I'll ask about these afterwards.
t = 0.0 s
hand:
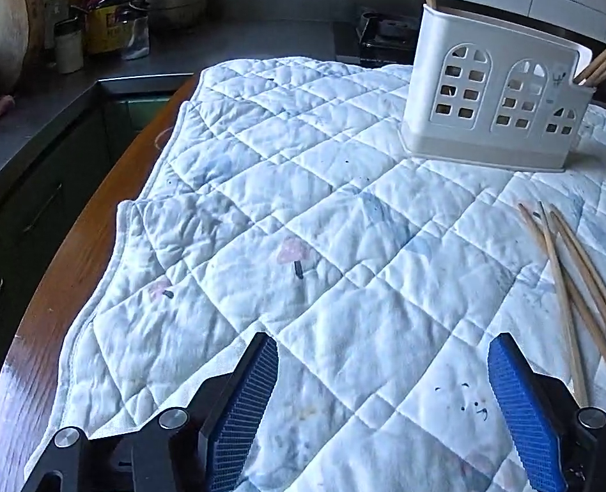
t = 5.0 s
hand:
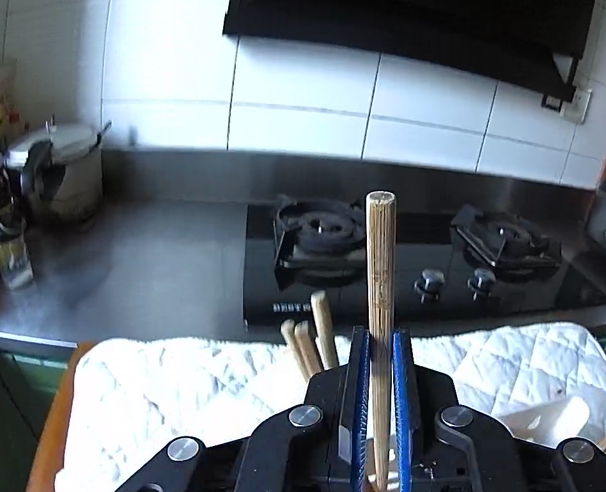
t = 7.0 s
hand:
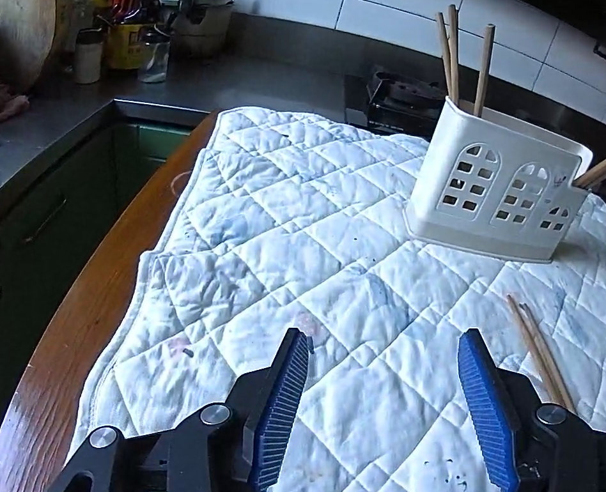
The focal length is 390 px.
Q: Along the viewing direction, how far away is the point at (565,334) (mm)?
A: About 311 mm.
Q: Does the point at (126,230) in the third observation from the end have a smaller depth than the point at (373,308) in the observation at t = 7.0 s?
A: Yes.
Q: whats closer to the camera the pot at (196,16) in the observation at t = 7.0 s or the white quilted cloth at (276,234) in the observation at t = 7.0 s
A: The white quilted cloth.
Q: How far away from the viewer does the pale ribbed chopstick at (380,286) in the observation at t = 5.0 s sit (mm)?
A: About 110 mm.
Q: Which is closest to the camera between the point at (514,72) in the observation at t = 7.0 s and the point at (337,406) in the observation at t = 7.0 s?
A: The point at (337,406) in the observation at t = 7.0 s.
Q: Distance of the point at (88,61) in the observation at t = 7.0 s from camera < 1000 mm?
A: Yes.
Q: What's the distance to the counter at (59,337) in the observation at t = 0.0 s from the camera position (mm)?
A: About 215 mm.
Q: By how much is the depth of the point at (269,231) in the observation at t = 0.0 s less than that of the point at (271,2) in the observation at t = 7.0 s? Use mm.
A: 681 mm.
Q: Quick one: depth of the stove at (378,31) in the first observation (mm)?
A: About 754 mm.
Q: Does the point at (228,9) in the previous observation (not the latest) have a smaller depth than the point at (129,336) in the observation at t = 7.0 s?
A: No.
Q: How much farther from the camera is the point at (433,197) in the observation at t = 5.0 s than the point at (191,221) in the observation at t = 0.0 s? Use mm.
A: 701 mm.
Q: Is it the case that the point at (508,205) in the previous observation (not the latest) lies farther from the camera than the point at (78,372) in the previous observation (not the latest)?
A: Yes.
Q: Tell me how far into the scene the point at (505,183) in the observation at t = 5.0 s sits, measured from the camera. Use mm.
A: About 975 mm.
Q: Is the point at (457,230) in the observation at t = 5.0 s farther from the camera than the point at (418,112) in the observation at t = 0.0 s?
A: Yes.
